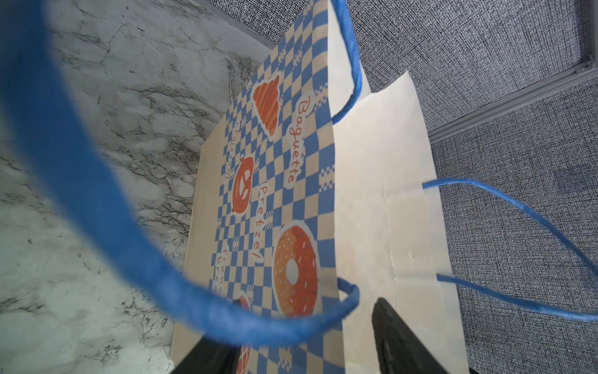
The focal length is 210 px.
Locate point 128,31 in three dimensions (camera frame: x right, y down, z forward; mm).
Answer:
(-254, -211, 300)

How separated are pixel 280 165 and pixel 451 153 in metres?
0.926

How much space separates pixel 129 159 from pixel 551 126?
3.356ft

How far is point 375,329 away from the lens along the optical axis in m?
0.072

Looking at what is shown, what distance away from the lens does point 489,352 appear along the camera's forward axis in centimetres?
65.1

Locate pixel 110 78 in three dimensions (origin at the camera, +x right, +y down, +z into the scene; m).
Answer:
(-0.257, -0.135, 0.277)

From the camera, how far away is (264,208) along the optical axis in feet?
0.423

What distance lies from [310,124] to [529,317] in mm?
886

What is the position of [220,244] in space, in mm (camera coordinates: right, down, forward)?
(-75, 48, 188)

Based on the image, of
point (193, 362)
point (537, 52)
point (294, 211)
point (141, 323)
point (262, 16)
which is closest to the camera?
point (193, 362)

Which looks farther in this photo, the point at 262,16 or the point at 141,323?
the point at 262,16

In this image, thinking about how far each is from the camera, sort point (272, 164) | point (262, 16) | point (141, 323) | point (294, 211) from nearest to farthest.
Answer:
point (294, 211), point (272, 164), point (141, 323), point (262, 16)

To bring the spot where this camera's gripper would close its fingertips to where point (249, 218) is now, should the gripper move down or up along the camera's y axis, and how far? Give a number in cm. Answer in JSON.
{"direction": "up", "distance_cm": 3.0}

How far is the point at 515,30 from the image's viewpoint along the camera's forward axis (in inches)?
19.45

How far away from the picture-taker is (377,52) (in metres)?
0.568

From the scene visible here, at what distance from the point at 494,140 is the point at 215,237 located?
92.1 centimetres

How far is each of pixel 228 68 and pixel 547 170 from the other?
2.917 feet

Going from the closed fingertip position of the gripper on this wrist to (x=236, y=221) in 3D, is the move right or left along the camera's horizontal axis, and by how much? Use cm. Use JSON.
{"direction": "left", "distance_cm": 5.3}

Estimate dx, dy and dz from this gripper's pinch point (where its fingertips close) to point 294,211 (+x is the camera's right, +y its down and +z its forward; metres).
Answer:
(-0.005, -0.039, 0.010)

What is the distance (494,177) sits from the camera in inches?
27.67

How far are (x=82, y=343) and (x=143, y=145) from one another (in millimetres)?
216

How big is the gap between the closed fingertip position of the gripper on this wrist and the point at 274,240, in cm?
3.5

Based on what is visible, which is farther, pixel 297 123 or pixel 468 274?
pixel 468 274

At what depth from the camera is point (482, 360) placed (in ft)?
2.170

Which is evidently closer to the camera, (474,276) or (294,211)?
(294,211)

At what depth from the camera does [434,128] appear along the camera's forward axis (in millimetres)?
870

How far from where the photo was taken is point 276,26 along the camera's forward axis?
0.468 metres
